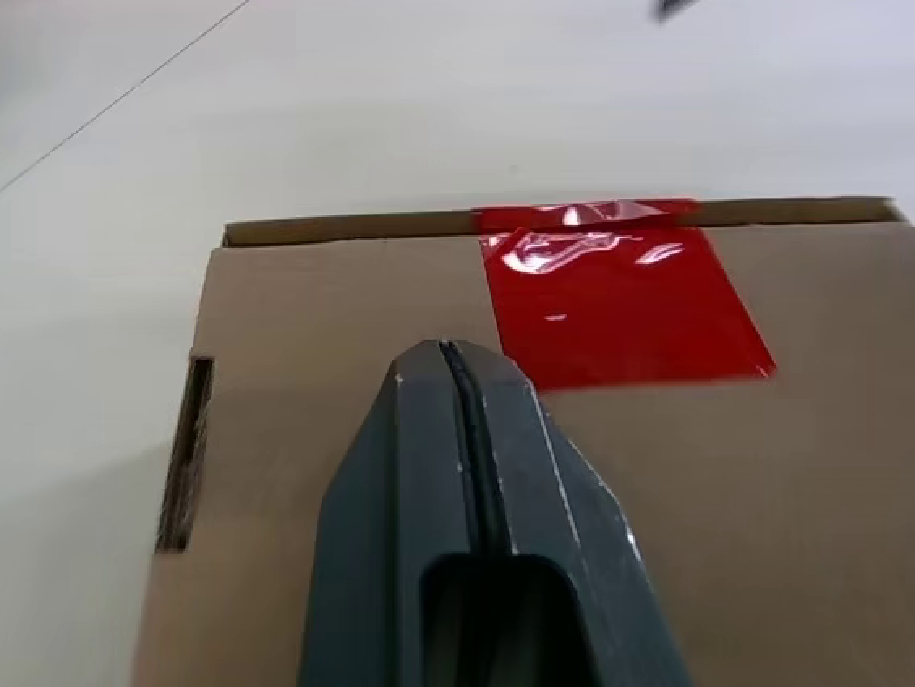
(1) If the red tape gets towed away from the middle of the image, which side goes first, right or left?
Solution: right
(2) Tapping the red tape on its right edge sends it which way, toward the centre or away from the centre of the image?
Solution: toward the centre
